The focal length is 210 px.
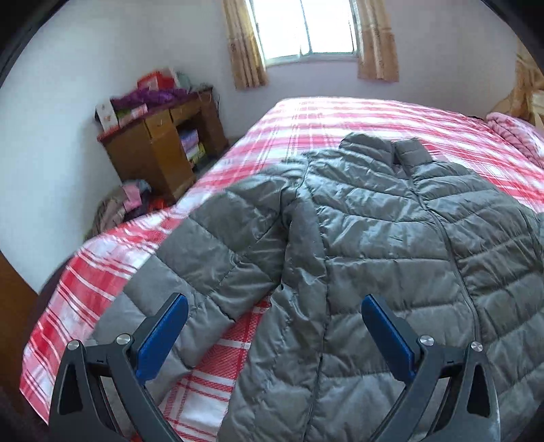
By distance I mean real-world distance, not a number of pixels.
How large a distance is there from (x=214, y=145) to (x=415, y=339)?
222.5 cm

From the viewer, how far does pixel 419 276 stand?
172mm

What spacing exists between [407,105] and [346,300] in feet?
4.287

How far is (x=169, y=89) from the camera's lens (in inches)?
49.59

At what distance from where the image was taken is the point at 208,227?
10.33 inches

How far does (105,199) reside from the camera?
1202mm

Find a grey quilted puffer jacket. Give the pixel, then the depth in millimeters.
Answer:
(384, 244), 202 millimeters

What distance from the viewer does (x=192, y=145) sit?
1686 millimetres

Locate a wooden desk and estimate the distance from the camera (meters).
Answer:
[163,150], 1.278 meters

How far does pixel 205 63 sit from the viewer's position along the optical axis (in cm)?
156.5

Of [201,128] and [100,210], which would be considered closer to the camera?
[100,210]

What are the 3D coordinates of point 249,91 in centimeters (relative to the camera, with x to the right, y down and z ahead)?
(-26.2, -146.4, 178.5)

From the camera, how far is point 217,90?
1.795 meters

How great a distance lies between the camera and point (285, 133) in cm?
59.0

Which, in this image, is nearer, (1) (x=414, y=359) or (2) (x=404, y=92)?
(1) (x=414, y=359)

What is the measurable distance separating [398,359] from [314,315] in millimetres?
107

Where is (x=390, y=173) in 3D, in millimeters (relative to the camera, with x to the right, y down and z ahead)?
(205, -108, 322)

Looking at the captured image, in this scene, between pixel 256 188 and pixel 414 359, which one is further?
pixel 256 188

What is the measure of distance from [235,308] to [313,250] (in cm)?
9.7

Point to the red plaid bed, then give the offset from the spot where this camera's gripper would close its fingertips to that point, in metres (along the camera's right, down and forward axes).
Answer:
[340,115], offset (0.260, -0.502, 0.574)
